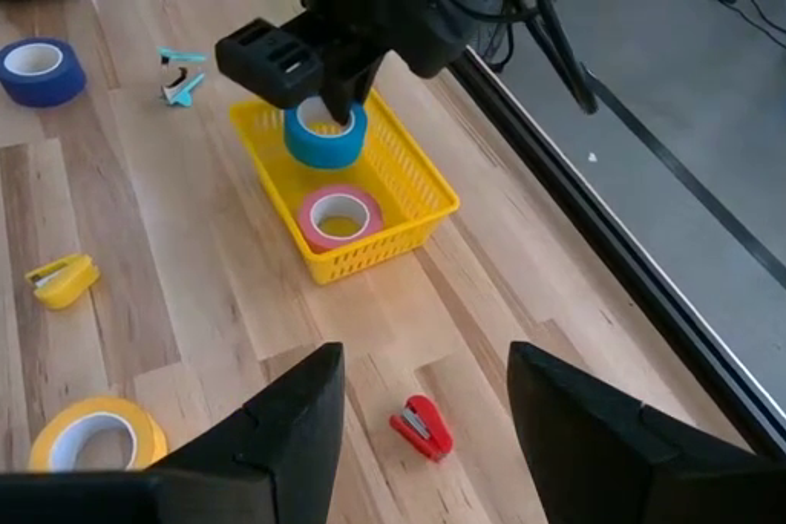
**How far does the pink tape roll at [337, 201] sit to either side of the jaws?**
Left 4.6 centimetres.

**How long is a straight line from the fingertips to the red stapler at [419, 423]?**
20.1 centimetres.

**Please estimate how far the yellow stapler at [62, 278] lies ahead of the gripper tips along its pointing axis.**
19.8 centimetres.

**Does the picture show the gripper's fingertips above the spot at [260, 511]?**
Yes.

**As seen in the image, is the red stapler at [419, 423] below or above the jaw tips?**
Below.

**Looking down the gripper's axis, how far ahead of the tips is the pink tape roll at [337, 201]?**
26.8 centimetres.

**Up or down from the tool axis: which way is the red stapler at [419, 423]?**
Down.

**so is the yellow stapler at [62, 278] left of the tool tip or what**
Yes.

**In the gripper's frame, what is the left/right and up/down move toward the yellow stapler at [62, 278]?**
Left 21.7 centimetres; down 5.6 centimetres.

